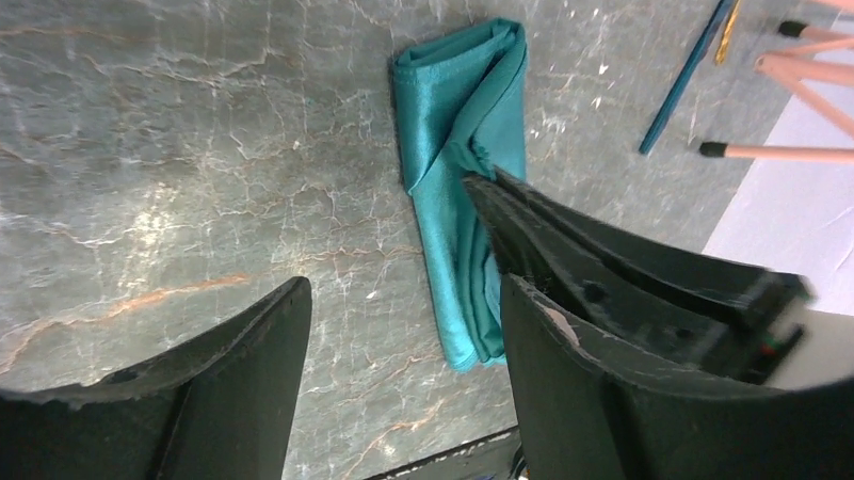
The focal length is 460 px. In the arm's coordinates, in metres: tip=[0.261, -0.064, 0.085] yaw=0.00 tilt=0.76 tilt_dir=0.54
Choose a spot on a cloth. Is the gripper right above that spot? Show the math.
Cloth: at (456, 74)
Going straight down, the gripper lands at: (289, 198)
Error right in the picture: about 0.080 m
Error up in the picture: about 0.046 m
Picture right, in the arm's axes = (cos(yaw), sin(yaw)) = (cos(0.00), sin(0.00)) = (1.000, 0.000)
Picture up, in the arm's axes = (-sin(yaw), cos(yaw)) = (0.000, 1.000)
Move = error right * picture right + error up * picture up = 0.080 * (1.000, 0.000) + 0.046 * (0.000, 1.000) = (0.080, 0.046) m
New position = tip + move = (0.261, -0.064) + (0.080, 0.046) = (0.341, -0.018) m
Length of the move = sqrt(0.080^2 + 0.046^2) = 0.092 m
Lined up (within 0.02 m)? 0.092 >= 0.02, so no
